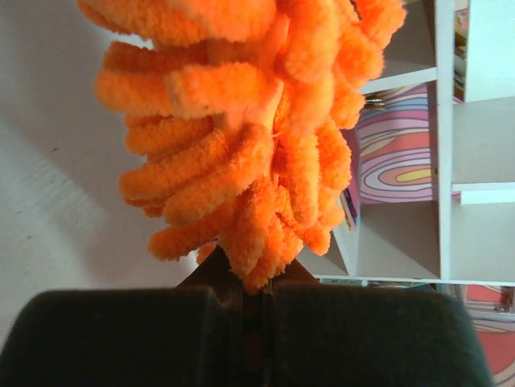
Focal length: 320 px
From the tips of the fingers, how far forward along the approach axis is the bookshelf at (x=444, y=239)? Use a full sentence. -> Looking down the gripper's axis, the fingertips are behind the bookshelf at (x=444, y=239) by 116 mm.
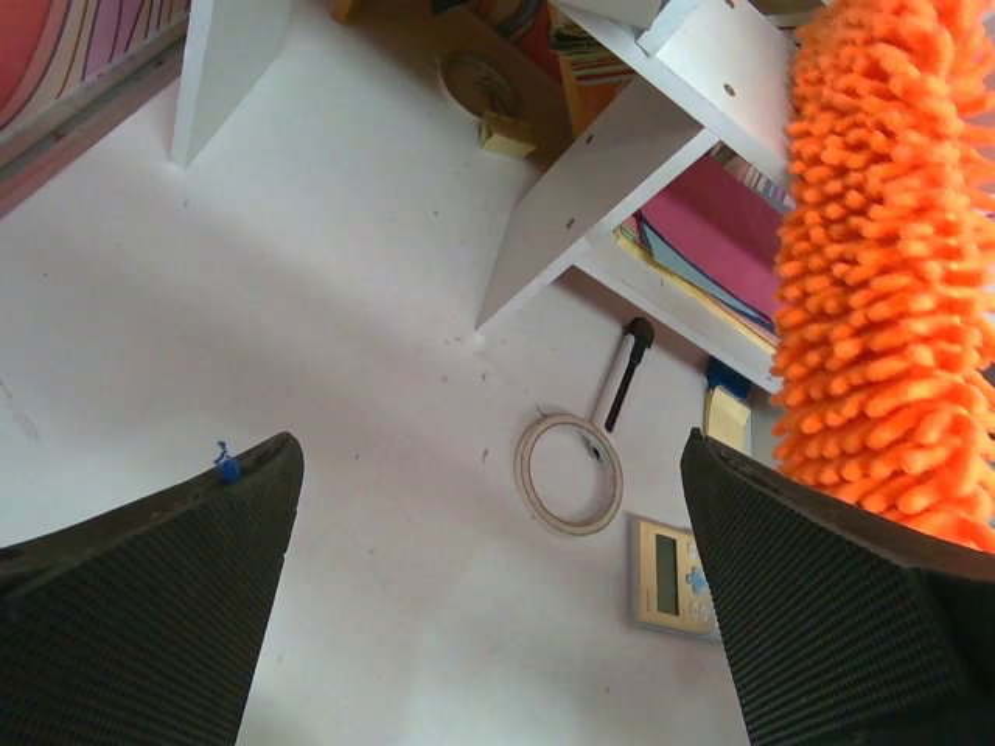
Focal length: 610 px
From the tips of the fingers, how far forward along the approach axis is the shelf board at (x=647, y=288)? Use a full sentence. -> Looking down the gripper's axis, the fingertips are behind the shelf board at (x=647, y=288) by 236 mm.
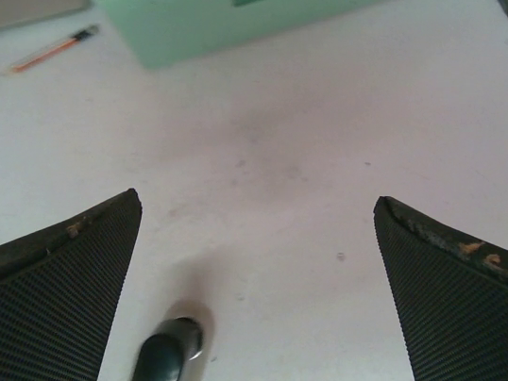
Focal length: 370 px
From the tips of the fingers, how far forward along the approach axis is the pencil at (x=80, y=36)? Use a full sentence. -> Looking down the gripper's axis, the fingertips are behind the pencil at (x=80, y=36) by 196 mm.
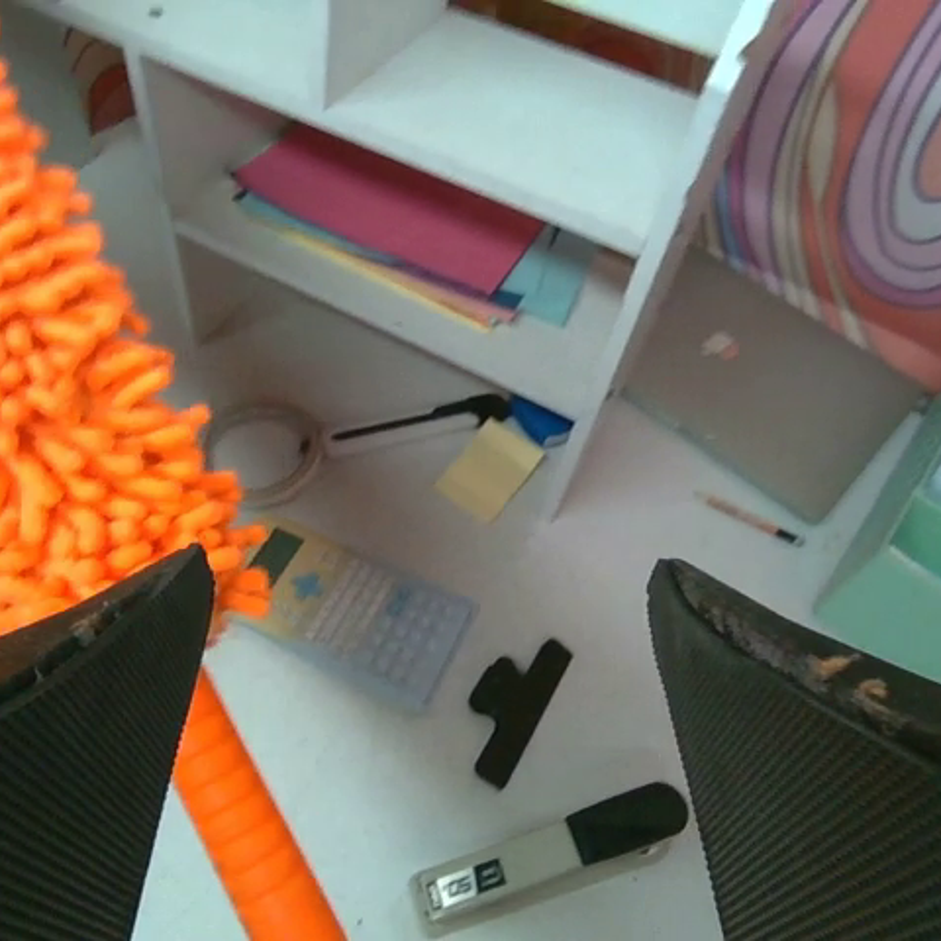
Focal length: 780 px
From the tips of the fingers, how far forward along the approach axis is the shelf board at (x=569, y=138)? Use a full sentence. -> Looking down the gripper's axis, the fingertips are behind the shelf board at (x=569, y=138) by 326 mm.
